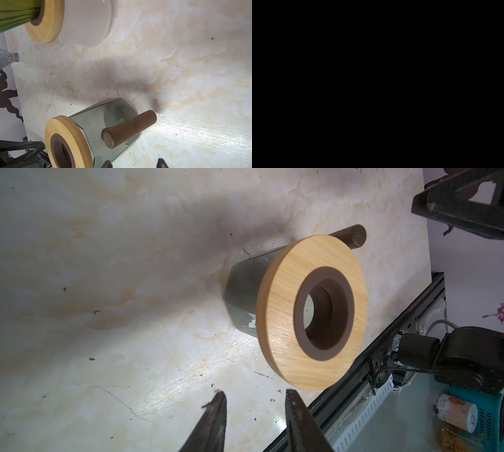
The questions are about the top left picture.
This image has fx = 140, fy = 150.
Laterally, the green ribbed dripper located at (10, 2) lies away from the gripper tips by 11.5 cm left.
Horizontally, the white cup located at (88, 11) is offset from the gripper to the left.
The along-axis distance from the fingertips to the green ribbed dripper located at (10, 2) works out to 9.2 cm.
